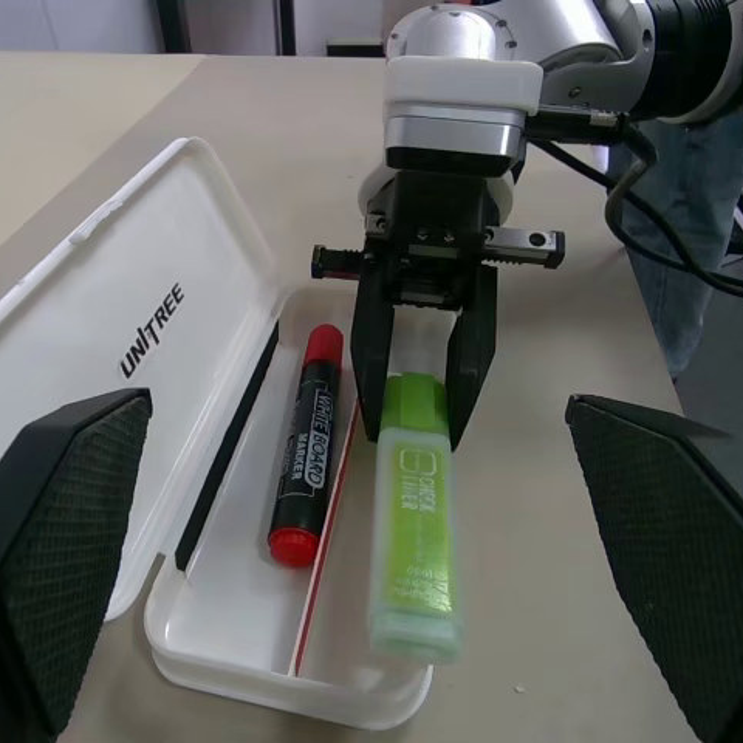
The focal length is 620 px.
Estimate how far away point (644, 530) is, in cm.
7.9
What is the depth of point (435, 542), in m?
0.181
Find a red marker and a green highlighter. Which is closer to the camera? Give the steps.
Red marker: pixel (302, 449), depth ~ 23.6 cm
Green highlighter: pixel (414, 516), depth ~ 18.9 cm
Comparison: 18.9 < 23.6
Answer: green highlighter
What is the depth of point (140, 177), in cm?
22.0
